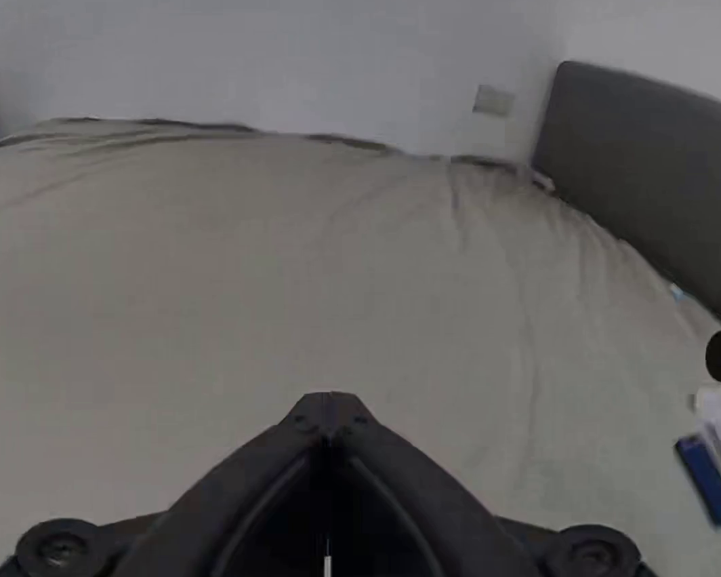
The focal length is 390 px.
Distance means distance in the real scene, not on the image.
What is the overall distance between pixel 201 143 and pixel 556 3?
4.681 feet

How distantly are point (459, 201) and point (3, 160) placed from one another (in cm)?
124.1

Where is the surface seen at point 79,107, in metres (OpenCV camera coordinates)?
(-0.993, -0.609, 1.008)

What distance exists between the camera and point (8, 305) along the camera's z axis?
0.364 metres

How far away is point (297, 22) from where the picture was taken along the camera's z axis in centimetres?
102.3

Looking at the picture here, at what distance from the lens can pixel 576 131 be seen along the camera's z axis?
120.2 cm

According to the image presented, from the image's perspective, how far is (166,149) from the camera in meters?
0.912

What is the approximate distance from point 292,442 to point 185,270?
500mm

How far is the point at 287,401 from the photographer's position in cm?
39.0

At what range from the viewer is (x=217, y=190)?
2.500 feet

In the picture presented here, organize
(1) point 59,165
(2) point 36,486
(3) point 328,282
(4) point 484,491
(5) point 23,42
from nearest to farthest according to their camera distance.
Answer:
(2) point 36,486
(4) point 484,491
(3) point 328,282
(1) point 59,165
(5) point 23,42

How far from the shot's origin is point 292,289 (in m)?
0.545

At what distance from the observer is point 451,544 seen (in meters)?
0.057

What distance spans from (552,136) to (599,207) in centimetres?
38.3

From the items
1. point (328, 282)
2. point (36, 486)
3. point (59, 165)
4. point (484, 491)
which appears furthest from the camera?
point (59, 165)

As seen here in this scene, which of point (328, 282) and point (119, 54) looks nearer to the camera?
point (328, 282)

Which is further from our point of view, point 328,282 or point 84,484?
point 328,282

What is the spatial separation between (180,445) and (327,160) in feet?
3.008

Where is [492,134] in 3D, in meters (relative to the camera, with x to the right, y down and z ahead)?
(0.540, -0.597, 1.399)

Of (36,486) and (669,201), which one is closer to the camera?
(36,486)

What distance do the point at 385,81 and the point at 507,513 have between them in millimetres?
1284

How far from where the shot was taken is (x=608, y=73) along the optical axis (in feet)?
3.274

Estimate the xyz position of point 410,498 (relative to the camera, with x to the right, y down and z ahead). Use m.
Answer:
(0.010, 0.042, 0.070)
